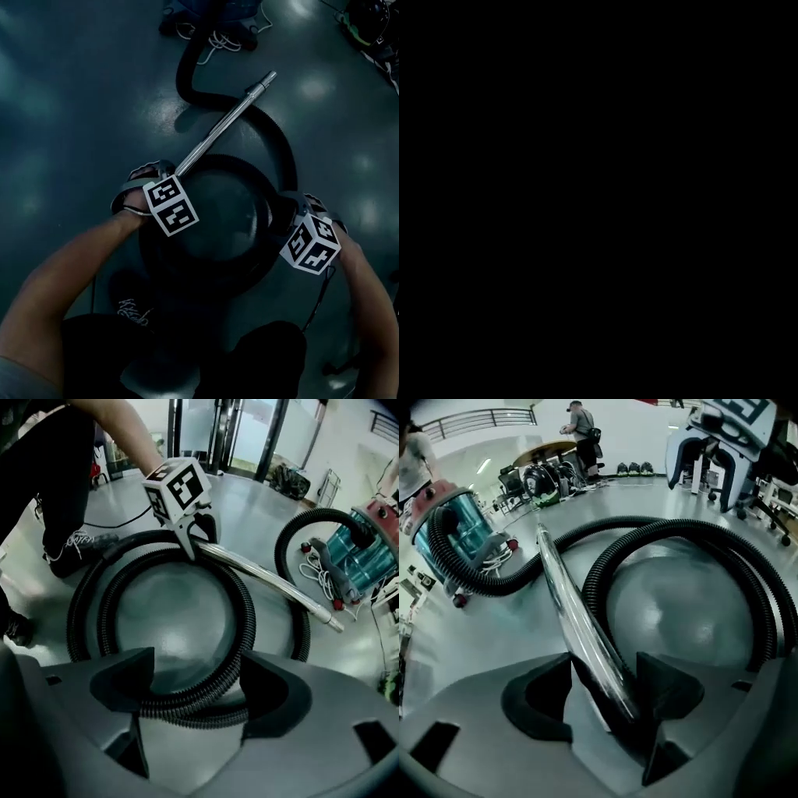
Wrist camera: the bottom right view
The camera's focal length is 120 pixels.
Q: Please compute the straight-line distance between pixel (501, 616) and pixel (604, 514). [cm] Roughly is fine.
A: 54
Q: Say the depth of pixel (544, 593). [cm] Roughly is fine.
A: 25
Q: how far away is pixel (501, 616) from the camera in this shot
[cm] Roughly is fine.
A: 24
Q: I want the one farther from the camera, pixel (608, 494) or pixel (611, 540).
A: pixel (608, 494)
